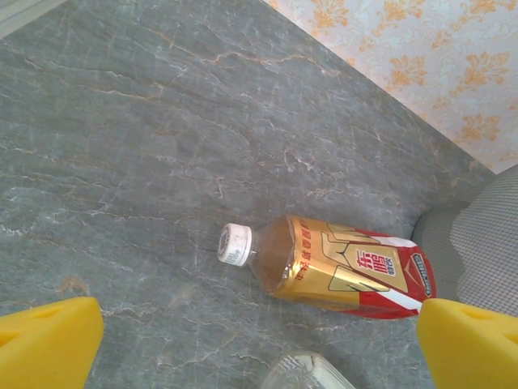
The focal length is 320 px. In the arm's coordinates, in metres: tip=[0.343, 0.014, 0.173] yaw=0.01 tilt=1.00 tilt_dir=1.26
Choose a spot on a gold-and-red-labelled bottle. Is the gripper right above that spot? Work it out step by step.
Gold-and-red-labelled bottle: pixel (348, 268)
Going straight down, the gripper lands at: (160, 338)
Error right in the image ≈ 0.119 m
Error up in the image ≈ 0.047 m
Image right, in the arm's axes = (cos(yaw), sin(yaw)) = (cos(0.01), sin(0.01)) = (1.000, 0.010)
Image up, in the arm's axes = (-sin(yaw), cos(yaw)) = (-0.010, 1.000)
Move = error right × image right + error up × image up = 0.119 × (1.000, 0.010) + 0.047 × (-0.010, 1.000) = (0.119, 0.048) m
Goal = tip + move = (0.343, 0.014) + (0.119, 0.048) = (0.462, 0.062) m
Length of the move = √(0.119² + 0.048²) = 0.128 m
Lined up (within 0.02 m)? 0.128 ≥ 0.02, so no
